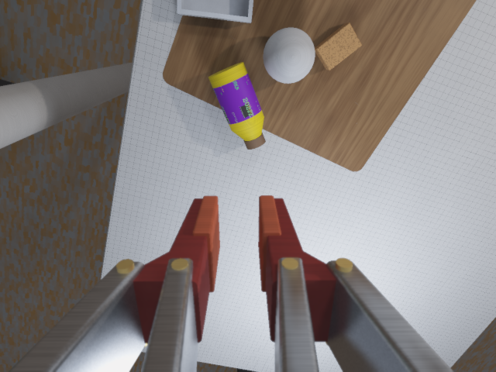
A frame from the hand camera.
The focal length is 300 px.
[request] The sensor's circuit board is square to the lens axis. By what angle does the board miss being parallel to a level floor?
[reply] 25 deg
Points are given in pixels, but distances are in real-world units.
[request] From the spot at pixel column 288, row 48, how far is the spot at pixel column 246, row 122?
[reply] 10.5 centimeters
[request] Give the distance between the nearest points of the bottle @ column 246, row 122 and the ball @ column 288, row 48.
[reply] 2.4 centimeters
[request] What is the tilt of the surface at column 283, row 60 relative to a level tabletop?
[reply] 22 deg
